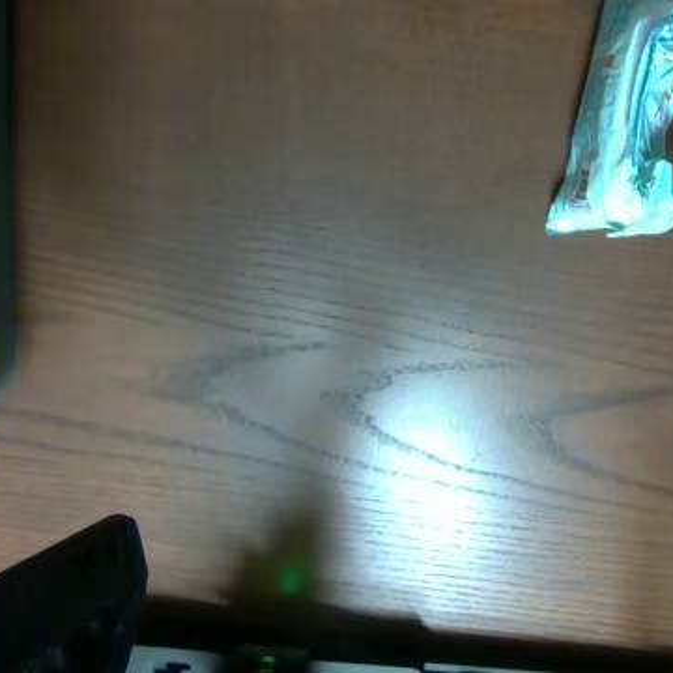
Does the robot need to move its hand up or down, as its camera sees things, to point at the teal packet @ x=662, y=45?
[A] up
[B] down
A
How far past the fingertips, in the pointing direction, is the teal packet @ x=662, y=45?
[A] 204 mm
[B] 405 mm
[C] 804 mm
A
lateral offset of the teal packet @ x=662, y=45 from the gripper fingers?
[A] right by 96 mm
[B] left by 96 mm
A
